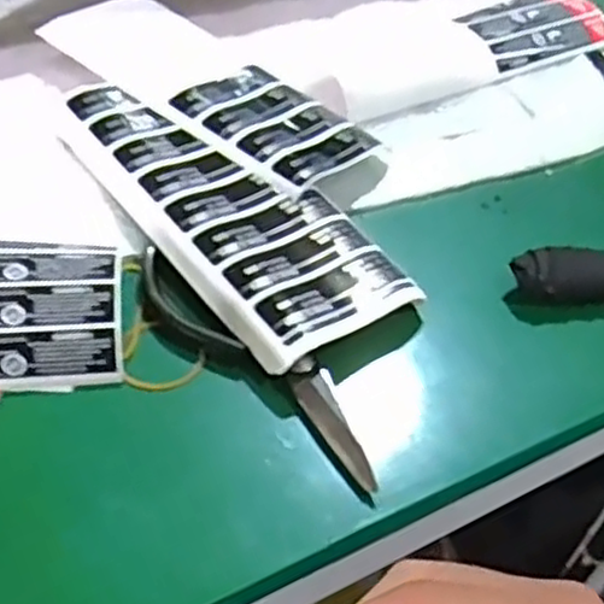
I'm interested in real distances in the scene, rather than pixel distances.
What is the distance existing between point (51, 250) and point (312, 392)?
151 mm

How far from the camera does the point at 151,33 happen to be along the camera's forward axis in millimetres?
555

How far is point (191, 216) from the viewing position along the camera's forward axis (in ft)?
1.448

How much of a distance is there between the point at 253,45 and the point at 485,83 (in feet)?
0.517

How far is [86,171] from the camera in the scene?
1.602ft

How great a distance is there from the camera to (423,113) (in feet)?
1.799

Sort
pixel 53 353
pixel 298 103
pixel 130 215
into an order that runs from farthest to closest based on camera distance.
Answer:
pixel 298 103 > pixel 130 215 > pixel 53 353

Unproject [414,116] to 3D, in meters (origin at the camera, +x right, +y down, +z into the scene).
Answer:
(0.074, -0.121, 0.547)

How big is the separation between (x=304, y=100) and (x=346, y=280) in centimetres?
15.6

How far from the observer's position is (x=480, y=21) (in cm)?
58.4

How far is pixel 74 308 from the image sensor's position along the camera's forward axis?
402 millimetres

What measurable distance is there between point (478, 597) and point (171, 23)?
45.8 cm

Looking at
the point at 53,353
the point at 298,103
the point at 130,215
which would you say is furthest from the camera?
the point at 298,103

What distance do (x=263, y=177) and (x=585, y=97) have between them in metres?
0.253

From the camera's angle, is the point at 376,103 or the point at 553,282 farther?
the point at 376,103

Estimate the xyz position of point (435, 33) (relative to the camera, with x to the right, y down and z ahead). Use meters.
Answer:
(0.092, -0.183, 0.574)

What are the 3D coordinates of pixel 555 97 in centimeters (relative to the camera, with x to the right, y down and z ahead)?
(17.3, -13.9, 56.6)

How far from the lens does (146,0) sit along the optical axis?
0.566m

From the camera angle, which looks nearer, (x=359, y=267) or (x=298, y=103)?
(x=359, y=267)

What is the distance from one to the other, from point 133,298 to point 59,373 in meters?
0.060

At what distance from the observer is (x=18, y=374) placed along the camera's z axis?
0.392 metres

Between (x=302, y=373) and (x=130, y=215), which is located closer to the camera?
(x=302, y=373)

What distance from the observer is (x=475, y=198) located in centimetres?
50.0
